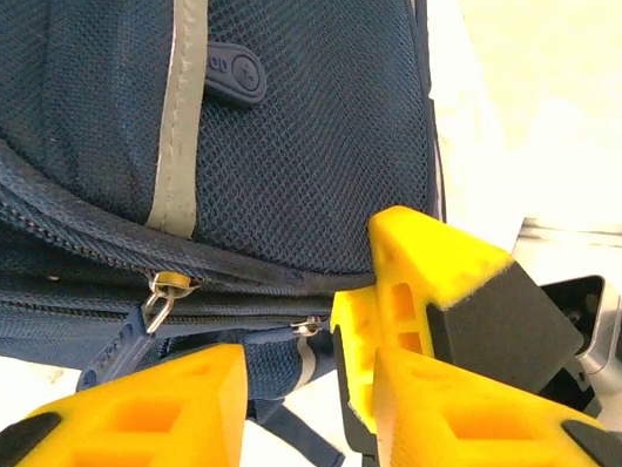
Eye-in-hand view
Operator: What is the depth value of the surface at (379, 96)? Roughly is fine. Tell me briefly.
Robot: The surface at (379, 96) appears at a camera distance of 15 cm.
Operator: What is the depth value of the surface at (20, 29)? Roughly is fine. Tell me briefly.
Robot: The surface at (20, 29) appears at a camera distance of 9 cm.
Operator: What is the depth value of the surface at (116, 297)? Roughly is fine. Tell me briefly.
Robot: The surface at (116, 297) appears at a camera distance of 12 cm.
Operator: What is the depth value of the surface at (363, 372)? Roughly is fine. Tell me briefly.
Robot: The surface at (363, 372) appears at a camera distance of 14 cm.
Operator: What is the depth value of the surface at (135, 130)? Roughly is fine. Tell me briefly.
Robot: The surface at (135, 130) appears at a camera distance of 9 cm.
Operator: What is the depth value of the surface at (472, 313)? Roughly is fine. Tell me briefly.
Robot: The surface at (472, 313) appears at a camera distance of 12 cm.
